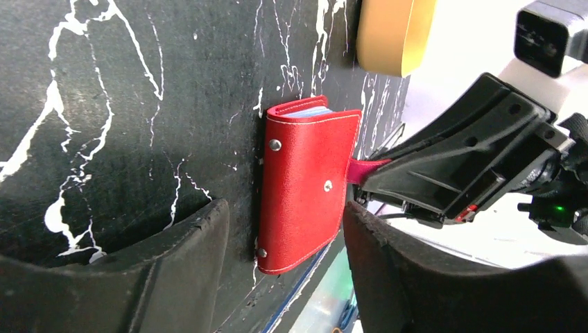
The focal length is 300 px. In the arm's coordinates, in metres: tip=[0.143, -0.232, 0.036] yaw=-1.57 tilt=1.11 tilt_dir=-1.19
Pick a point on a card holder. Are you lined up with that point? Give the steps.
Card holder: at (309, 141)
Where the gripper would land if it went straight down: (238, 189)
Error right in the image ≈ 0.038 m
Error up in the image ≈ 0.018 m
Image right, in the arm's axes = (cos(yaw), sin(yaw)) = (cos(-1.57), sin(-1.57)) = (0.001, -1.000)
Image up, in the arm's axes = (-sin(yaw), cos(yaw)) = (1.000, 0.001)
Move = error right × image right + error up × image up = 0.038 × (0.001, -1.000) + 0.018 × (1.000, 0.001) = (0.018, -0.038) m
New position = tip + move = (0.143, -0.232) + (0.018, -0.038) = (0.161, -0.270) m
Distance to move = √(0.018² + (-0.038)²) = 0.042 m
Lined up (within 0.02 m)? 0.042 ≥ 0.02, so no
